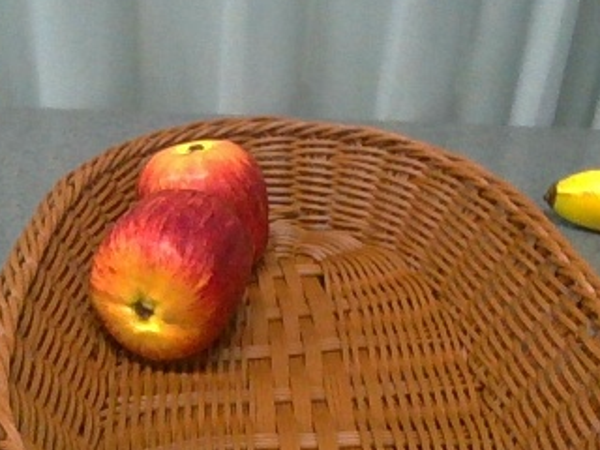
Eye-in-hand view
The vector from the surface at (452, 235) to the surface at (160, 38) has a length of 38.5 centimetres.
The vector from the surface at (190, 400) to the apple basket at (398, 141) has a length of 20.3 centimetres.
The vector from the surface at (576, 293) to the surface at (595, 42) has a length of 44.4 centimetres.
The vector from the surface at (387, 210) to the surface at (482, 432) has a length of 15.8 centimetres.
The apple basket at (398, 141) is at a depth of 43.6 centimetres.
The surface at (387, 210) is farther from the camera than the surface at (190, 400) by 12.8 centimetres.
